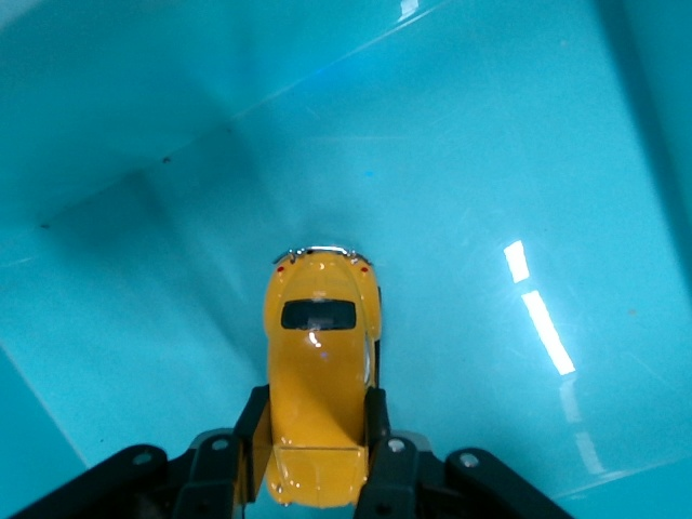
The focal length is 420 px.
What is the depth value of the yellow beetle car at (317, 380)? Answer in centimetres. 14
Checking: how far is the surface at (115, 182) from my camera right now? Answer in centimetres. 17
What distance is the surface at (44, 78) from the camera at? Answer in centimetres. 9
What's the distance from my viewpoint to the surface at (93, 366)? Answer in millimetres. 195
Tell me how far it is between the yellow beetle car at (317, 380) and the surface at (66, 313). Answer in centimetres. 13
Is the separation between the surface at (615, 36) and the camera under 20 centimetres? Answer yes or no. Yes.
